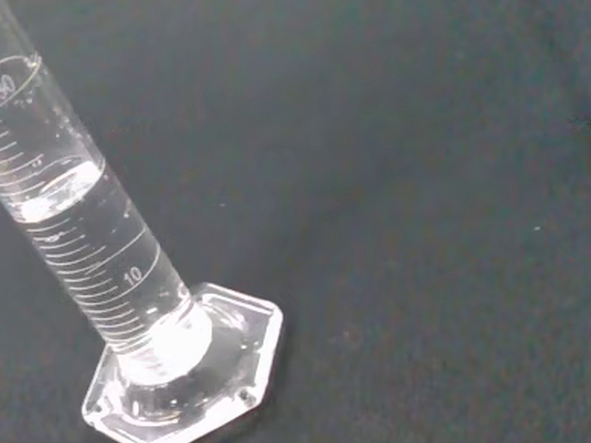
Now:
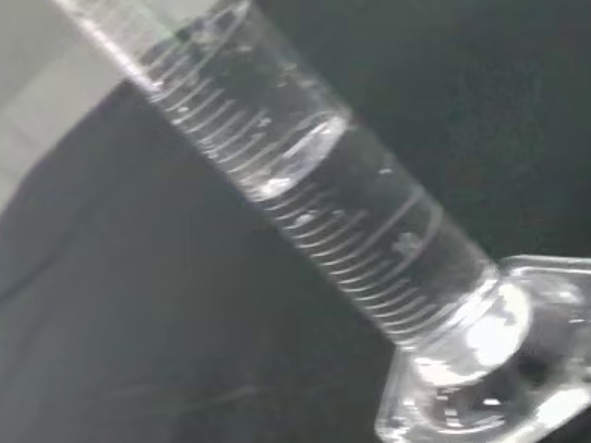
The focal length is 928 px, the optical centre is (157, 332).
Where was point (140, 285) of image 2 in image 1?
out of view
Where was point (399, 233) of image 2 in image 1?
[129, 267]
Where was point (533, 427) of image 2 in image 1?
[199, 426]
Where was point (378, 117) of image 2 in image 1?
[108, 120]
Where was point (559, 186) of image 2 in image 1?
[245, 230]
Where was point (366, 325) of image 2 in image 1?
[78, 314]
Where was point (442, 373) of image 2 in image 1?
[139, 374]
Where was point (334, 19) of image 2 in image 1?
[76, 2]
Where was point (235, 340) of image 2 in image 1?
out of view
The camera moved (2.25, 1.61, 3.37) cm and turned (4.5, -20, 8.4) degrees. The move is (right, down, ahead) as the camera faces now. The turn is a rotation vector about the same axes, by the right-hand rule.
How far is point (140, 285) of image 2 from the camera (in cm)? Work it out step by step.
In image 1: out of view, so can't triangulate
Depth by eye ≈ 44.6 cm
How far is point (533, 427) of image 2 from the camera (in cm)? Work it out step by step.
In image 1: (199, 426)
Lens distortion: small
Without the rotation = (199, 426) rotated by (-4.5, 20, -8.4) degrees = (566, 479)
Shift in y = 479 - 427 = 52 px
Pixels from centre = 479 - 332 = 147 px
Depth = (focal length · move down - pixels from centre · move ahead) / shift = (928 · 1.61 - 147 · 3.37) / 52 = (1494.08 - 495.39) / 52 = 998.69 / 52 = 19.2 cm
